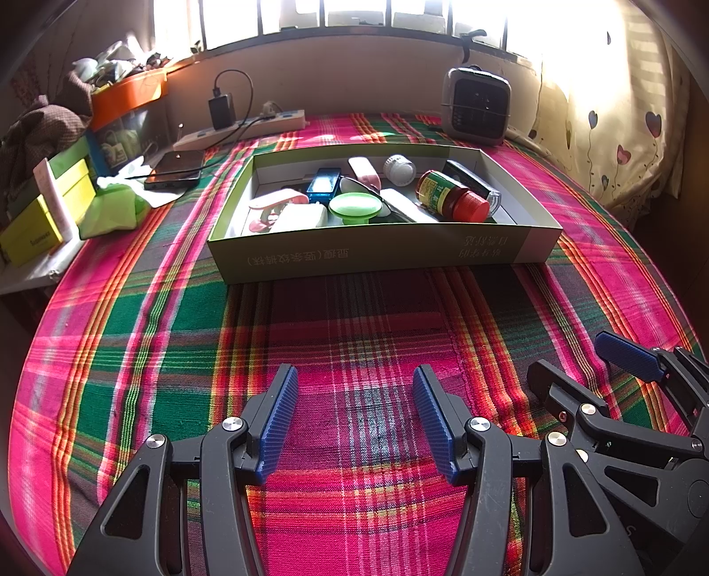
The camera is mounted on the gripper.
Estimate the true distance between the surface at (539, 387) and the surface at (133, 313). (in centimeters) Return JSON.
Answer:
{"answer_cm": 26.0}
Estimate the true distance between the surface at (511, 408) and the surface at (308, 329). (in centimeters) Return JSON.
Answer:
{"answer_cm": 11.4}
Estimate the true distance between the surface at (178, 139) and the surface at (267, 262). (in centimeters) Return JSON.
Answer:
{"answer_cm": 47.4}
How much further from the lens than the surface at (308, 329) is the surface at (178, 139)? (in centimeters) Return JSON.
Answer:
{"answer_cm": 23.8}
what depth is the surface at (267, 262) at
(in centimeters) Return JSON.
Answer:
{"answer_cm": 15.2}
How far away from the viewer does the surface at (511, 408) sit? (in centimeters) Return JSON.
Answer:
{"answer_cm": 11.1}
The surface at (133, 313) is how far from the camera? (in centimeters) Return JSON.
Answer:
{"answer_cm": 15.1}
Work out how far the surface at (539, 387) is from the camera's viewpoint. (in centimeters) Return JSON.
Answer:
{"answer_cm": 10.9}
